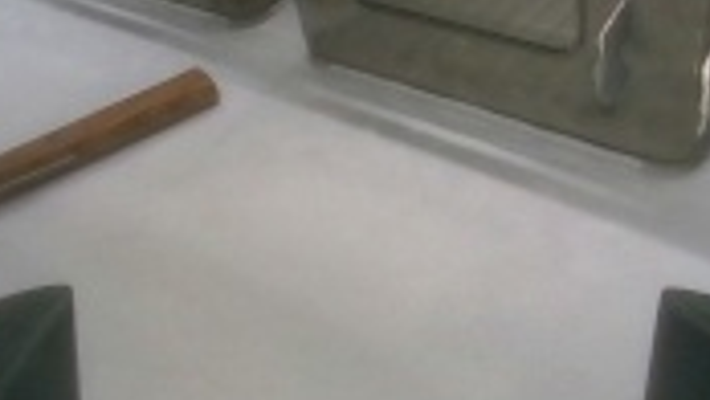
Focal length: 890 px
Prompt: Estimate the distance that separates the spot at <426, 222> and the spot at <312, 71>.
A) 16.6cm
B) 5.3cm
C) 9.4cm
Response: C

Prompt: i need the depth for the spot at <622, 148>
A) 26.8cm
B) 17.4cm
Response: A

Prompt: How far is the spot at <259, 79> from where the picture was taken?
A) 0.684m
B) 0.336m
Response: B

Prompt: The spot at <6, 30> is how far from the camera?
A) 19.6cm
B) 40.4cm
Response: B

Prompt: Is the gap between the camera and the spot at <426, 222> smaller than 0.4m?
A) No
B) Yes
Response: B

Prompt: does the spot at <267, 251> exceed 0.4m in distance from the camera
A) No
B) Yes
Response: A

